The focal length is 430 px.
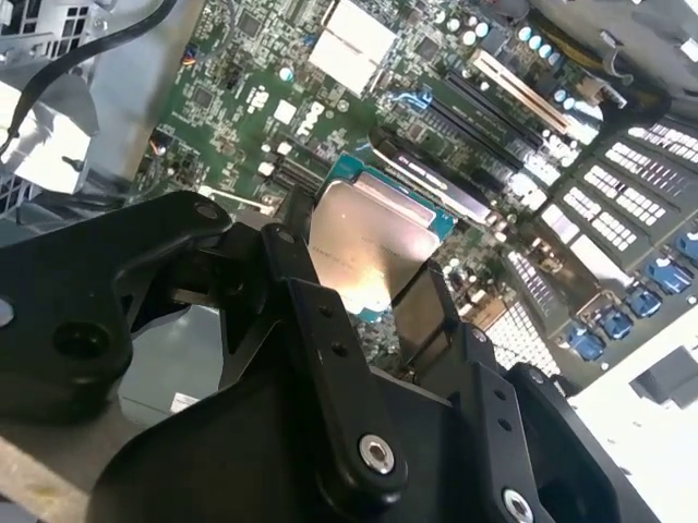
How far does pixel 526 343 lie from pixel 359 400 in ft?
0.948

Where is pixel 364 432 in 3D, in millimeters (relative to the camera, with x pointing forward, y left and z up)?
(64, -2, -26)

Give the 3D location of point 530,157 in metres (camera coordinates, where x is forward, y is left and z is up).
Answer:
(0.328, -0.139, 0.079)

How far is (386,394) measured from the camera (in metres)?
0.084

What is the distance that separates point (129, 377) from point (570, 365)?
0.298 m

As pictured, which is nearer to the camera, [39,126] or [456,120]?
[39,126]

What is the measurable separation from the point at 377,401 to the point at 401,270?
0.077 m

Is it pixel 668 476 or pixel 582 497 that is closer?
pixel 582 497

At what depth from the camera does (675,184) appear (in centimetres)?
25.2

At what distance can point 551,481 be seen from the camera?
9.3cm

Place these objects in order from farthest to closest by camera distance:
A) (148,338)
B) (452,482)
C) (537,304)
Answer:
(148,338) → (537,304) → (452,482)

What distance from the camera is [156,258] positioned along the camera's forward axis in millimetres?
85

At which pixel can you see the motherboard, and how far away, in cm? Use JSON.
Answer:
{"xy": [241, 98], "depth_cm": 30.5}

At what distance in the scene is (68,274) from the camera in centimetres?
7.0

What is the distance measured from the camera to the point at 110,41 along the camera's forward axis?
0.277 metres

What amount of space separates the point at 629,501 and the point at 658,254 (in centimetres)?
21.3

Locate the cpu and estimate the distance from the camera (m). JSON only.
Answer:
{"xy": [365, 245], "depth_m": 0.139}

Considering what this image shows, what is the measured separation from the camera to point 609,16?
0.694ft

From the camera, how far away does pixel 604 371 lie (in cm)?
25.1
